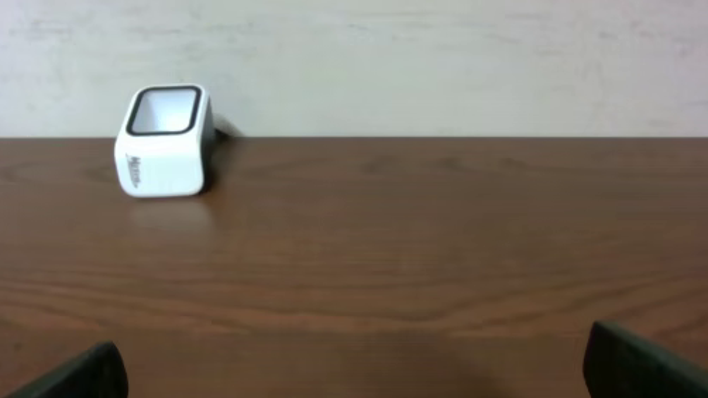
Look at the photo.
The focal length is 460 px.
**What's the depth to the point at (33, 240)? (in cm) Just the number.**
41.3

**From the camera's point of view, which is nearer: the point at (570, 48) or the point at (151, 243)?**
point at (151, 243)

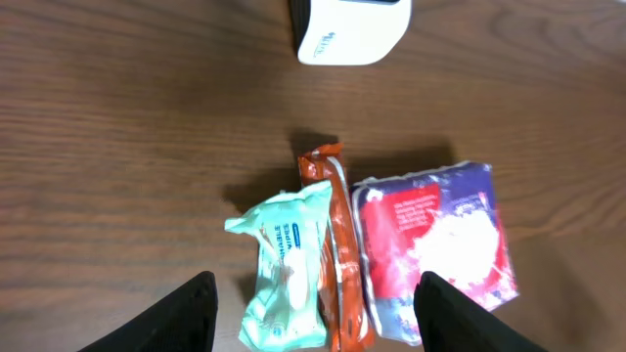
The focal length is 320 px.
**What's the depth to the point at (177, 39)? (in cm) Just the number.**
24.3

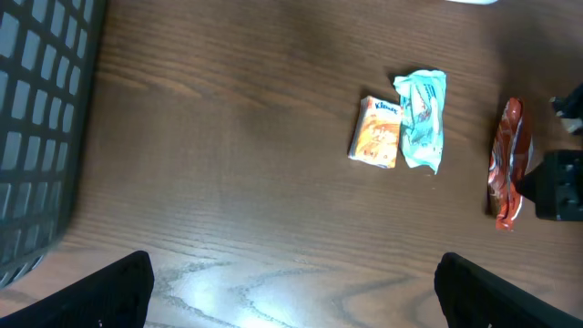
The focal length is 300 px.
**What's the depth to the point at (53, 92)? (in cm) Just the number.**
26.1

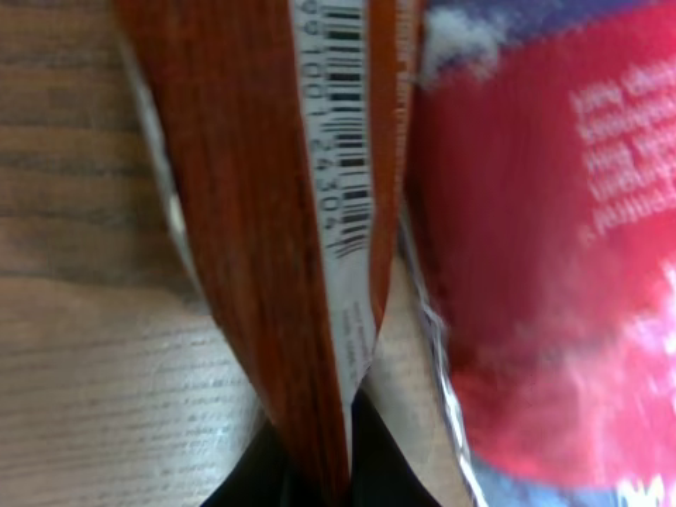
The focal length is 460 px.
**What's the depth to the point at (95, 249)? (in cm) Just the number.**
10.9

